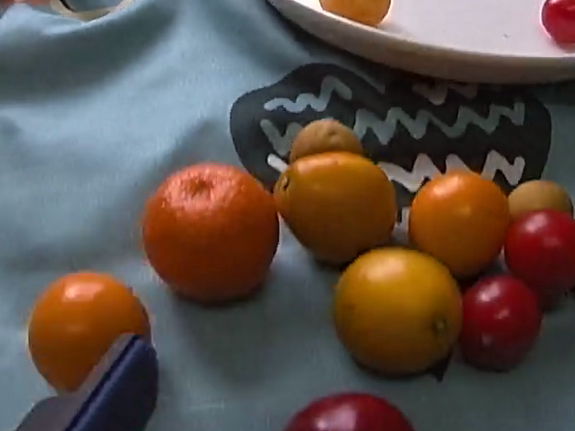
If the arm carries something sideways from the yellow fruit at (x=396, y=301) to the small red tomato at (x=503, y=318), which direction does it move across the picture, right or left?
right
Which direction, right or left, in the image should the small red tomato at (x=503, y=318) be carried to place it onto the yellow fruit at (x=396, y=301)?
left
